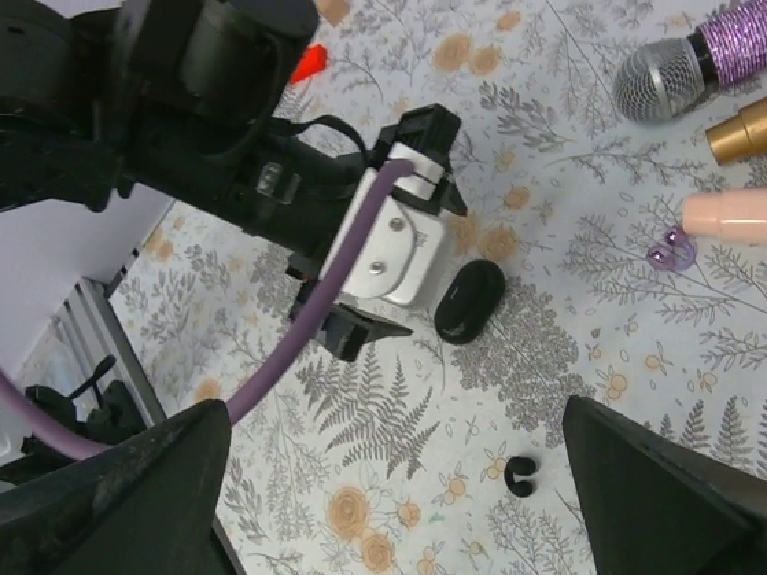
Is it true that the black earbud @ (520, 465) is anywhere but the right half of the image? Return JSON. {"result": "no"}
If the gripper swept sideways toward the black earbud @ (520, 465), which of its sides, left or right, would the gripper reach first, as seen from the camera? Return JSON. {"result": "left"}
